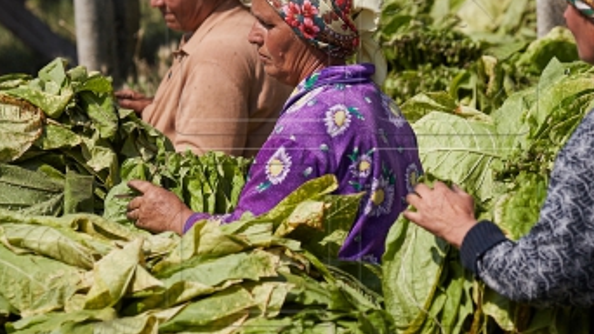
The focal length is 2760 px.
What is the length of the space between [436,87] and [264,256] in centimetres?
483

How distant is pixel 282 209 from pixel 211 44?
1.97m

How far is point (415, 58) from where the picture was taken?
42.6 feet

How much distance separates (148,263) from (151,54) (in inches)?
472

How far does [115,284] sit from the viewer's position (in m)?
7.49

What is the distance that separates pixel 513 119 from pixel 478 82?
2198 millimetres

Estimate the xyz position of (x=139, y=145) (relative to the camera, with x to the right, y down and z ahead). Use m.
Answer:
(-0.55, -0.08, 9.73)

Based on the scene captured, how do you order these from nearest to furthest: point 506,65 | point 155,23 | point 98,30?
point 506,65 < point 98,30 < point 155,23

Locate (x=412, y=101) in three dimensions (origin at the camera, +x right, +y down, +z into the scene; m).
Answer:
(0.42, -0.24, 10.12)

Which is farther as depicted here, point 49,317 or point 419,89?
point 419,89

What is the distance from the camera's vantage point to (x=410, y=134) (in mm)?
8442

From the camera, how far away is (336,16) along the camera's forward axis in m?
8.26

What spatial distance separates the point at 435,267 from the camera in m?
7.63

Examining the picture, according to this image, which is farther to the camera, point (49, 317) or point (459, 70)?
point (459, 70)

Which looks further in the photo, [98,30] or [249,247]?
[98,30]

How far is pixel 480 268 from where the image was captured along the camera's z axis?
23.2 ft

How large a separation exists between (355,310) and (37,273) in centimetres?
93

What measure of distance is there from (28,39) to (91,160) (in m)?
10.2

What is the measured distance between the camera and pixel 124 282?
7507mm

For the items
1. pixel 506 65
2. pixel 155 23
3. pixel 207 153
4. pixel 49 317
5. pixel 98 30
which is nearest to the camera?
pixel 49 317

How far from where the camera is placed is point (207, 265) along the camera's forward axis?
7718 millimetres

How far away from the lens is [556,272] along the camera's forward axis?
6825mm

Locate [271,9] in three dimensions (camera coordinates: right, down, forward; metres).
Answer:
(-0.08, -0.48, 8.44)
